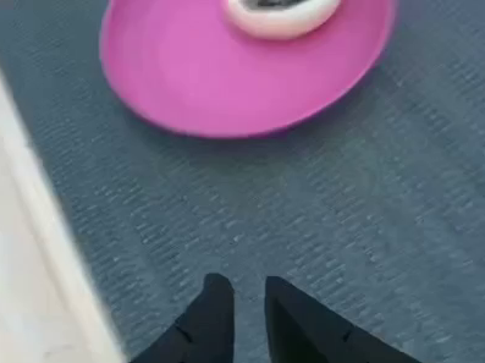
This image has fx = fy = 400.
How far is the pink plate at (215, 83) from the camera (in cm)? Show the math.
Physical size ≈ 17.2 cm
Edge pixels: (104, 69), (368, 69)
Size in pixels = 368 - 104 = 264 px
Depth = focal length × physical size / size in pixels = 400 × 17.2 / 264 = 26.1 cm
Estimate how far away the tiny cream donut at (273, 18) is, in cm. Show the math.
Physical size ≈ 6.2 cm
Edge pixels: (231, 19), (326, 19)
Size in pixels = 326 - 231 = 95 px
Depth = focal length × physical size / size in pixels = 400 × 6.2 / 95 = 26.1 cm
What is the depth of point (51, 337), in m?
0.243
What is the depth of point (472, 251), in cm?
21.4
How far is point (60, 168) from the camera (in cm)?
28.4
